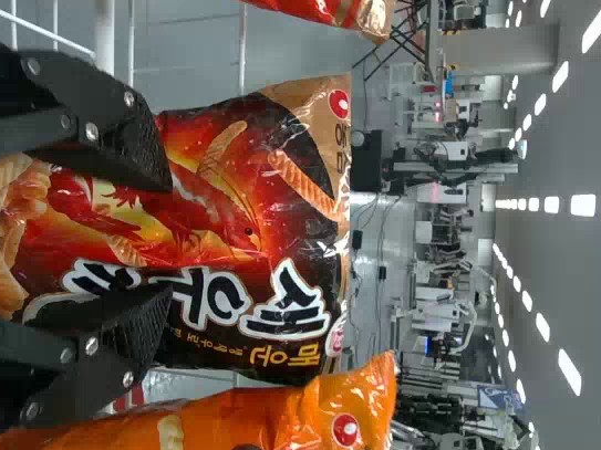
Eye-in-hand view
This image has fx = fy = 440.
Which is closer to where the photo was taken from, the spot at (87, 333) or the spot at (144, 436)? The spot at (87, 333), by the look of it.
what is distance of the spot at (287, 203) to the camera 19.3 centimeters or so.
What depth does the camera see the spot at (106, 363) at? 13.5 centimeters.
Can you estimate how far the spot at (209, 354) is from the spot at (106, 363)? Straight line: 6.3 centimeters.
How far does the spot at (209, 354) lie from the point of view of this shot? I'd say 19.3 centimeters.
